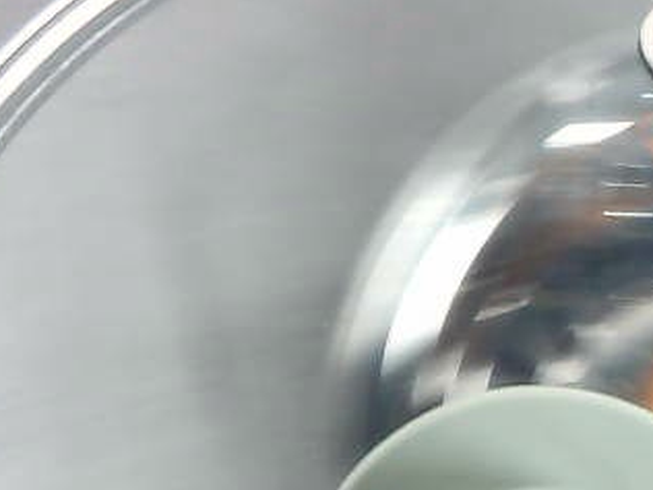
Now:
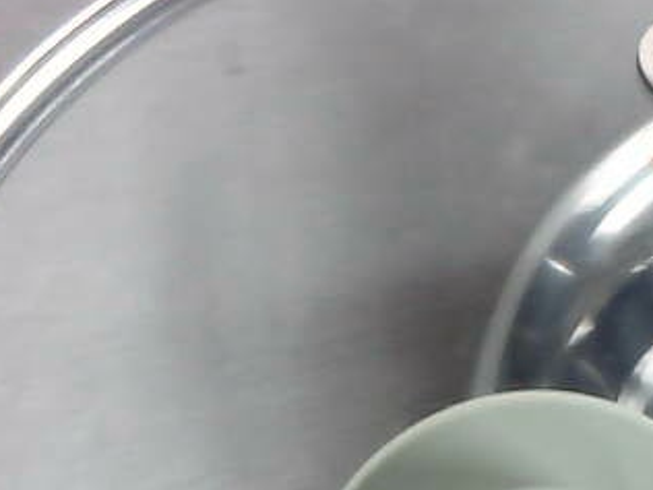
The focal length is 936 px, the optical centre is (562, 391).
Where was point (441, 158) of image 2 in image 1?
[357, 163]
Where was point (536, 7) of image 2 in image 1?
out of view
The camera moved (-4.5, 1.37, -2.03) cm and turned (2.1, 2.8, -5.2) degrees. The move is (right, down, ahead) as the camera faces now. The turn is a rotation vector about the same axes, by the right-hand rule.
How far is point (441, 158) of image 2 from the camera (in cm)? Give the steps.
Same point in image 1: (357, 163)
Lens distortion: small
Corrected for the turn = (357, 163) rotated by (-2.1, -2.8, 5.2) degrees = (331, 177)
Shift in x = 331 - 441 = -110 px
Pixels from centre = 331 - 562 = -231 px
Depth = (focal length * move right - pixels from centre * move ahead) / shift = (936 * (-4.5) - (-231) * (-2.03)) / (-110) = (-4212 - 468.93) / (-110) = -4680.93 / (-110) = 42.6 cm
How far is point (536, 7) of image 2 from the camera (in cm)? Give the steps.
Same point in image 1: out of view, so can't triangulate
Depth by eye ~ 43.5 cm
